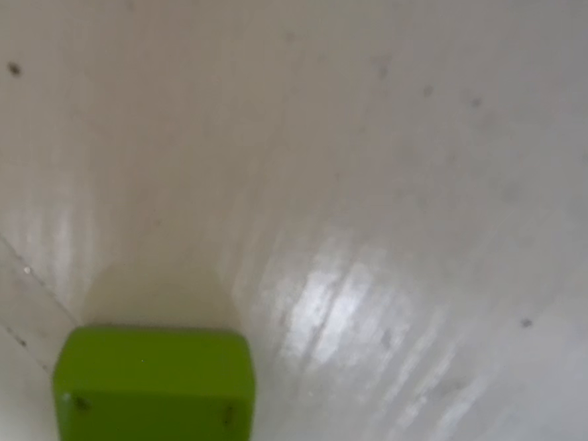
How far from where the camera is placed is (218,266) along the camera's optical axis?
0.067 m

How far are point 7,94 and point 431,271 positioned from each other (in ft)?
0.208

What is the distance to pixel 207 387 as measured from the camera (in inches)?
2.40

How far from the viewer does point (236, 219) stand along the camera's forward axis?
0.064 meters

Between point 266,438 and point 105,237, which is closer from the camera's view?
point 105,237

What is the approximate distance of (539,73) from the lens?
2.50 inches

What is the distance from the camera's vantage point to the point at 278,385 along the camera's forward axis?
0.080m

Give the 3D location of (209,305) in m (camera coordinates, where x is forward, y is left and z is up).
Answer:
(0.070, 0.014, -0.013)

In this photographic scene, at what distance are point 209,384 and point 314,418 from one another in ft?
0.102

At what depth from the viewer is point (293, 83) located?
5.8 centimetres

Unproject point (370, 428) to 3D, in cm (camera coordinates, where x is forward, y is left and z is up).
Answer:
(8.8, -1.4, -3.7)

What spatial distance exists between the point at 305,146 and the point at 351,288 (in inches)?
0.90

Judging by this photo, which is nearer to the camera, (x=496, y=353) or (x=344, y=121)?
(x=344, y=121)

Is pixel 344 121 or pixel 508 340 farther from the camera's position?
pixel 508 340

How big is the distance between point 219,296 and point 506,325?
1.74 inches

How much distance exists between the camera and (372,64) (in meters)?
0.059

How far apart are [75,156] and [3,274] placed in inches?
0.93

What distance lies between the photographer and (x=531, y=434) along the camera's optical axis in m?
0.093

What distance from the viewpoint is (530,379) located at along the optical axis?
3.40 inches

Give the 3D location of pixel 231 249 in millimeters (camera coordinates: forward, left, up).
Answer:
(66, 9, -4)

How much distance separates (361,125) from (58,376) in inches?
2.06
